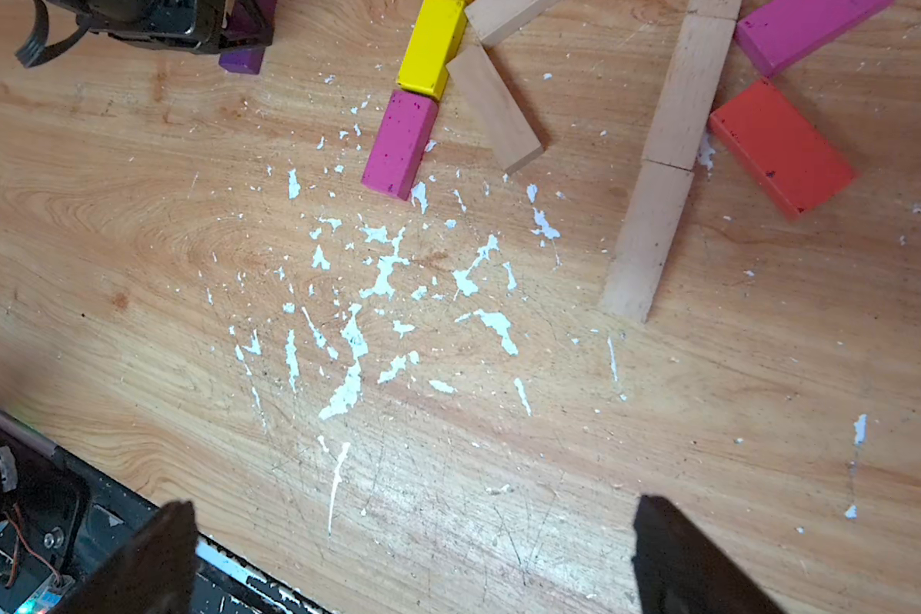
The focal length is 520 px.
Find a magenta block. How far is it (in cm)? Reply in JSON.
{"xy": [409, 115], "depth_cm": 32.4}
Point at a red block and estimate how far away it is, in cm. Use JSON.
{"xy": [768, 134], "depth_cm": 24.9}
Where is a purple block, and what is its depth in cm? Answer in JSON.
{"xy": [825, 5], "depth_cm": 24.8}
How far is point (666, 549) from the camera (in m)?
0.084
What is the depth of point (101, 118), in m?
0.456
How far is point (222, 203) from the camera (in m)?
0.388
